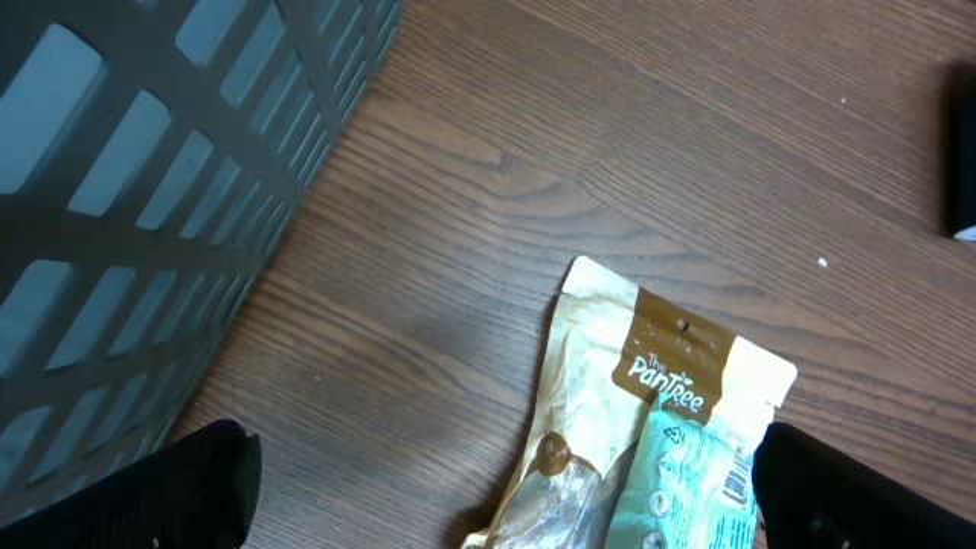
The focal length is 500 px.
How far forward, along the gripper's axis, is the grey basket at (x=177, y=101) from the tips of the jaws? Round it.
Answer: 0.05 m
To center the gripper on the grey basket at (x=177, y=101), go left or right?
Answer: left
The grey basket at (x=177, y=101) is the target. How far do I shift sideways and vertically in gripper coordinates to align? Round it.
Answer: 0.07 m left and 0.06 m up
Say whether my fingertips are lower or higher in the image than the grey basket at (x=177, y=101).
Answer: lower
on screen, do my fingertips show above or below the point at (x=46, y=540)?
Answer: above
